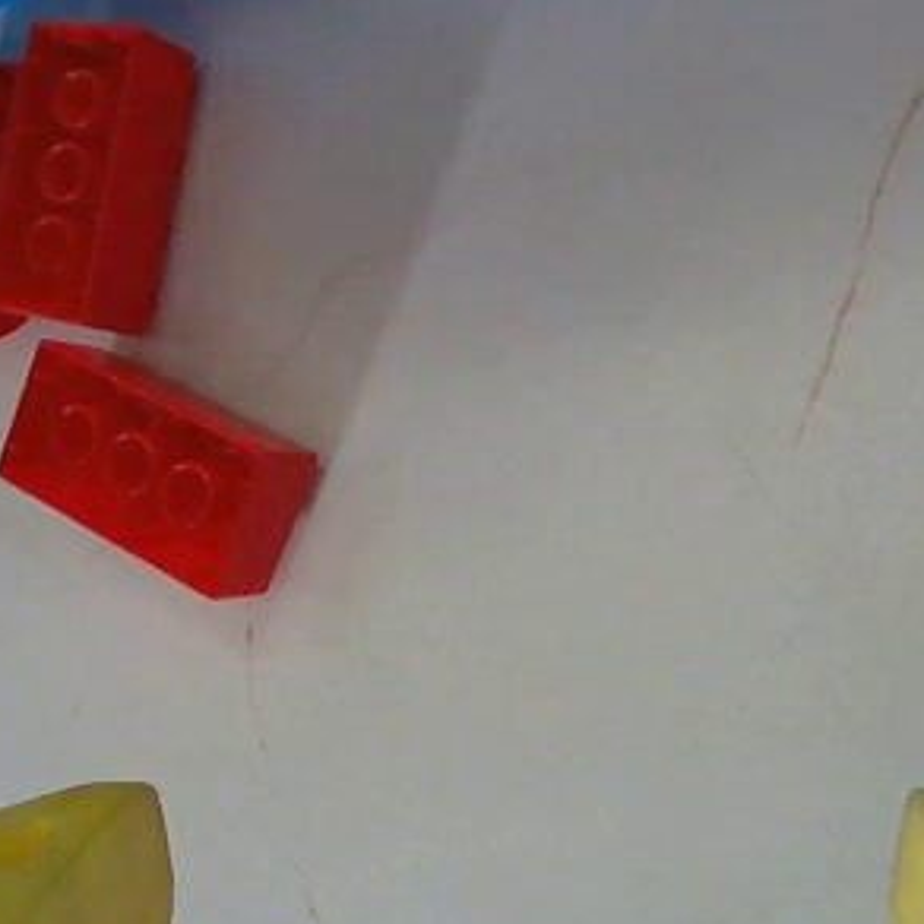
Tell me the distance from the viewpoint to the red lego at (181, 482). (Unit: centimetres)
Approximately 24.8 centimetres.
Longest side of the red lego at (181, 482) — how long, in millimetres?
65 millimetres, roughly.
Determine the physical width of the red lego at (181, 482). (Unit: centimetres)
It measures about 3.4 centimetres.
